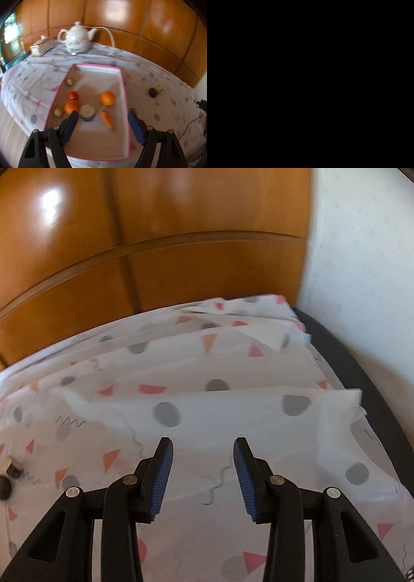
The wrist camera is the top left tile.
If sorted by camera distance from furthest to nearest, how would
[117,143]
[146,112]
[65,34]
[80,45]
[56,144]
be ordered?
1. [65,34]
2. [80,45]
3. [146,112]
4. [117,143]
5. [56,144]

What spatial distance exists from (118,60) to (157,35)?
331 millimetres

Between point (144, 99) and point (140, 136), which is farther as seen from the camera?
point (144, 99)

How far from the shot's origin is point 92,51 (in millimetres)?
453

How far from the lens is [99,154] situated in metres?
0.13

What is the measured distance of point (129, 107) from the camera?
23.1cm

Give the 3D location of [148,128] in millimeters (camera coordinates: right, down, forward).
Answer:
(49, 41, 68)

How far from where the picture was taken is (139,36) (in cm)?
37.2

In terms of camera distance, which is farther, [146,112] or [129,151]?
[146,112]

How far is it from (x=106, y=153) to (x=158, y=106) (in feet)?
0.82

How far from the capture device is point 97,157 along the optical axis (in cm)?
12.9

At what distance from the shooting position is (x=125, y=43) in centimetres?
43.7

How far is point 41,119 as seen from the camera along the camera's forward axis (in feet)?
0.53

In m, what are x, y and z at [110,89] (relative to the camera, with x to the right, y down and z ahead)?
(0.025, -0.001, 0.261)

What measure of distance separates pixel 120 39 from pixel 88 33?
0.21 meters

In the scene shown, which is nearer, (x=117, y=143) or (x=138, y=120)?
(x=138, y=120)

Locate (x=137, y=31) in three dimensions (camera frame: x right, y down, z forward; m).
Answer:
(0.209, -0.355, 0.354)

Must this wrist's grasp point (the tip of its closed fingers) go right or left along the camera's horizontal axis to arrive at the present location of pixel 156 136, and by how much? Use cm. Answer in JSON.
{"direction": "right", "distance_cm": 5.2}

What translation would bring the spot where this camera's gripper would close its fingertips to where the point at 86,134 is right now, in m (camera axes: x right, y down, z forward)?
(-0.038, 0.070, 0.032)

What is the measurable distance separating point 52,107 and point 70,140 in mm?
91

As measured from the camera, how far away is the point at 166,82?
14.31 inches

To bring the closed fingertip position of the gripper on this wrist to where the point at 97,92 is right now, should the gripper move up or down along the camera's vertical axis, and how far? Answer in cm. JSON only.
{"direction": "up", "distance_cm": 2.5}

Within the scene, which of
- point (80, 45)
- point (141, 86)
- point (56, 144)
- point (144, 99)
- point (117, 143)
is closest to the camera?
point (56, 144)

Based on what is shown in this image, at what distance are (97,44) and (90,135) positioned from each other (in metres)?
0.51

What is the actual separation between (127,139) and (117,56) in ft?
1.44

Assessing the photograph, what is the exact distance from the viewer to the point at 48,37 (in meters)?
0.39

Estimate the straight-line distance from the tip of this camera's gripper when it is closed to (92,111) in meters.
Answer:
0.05
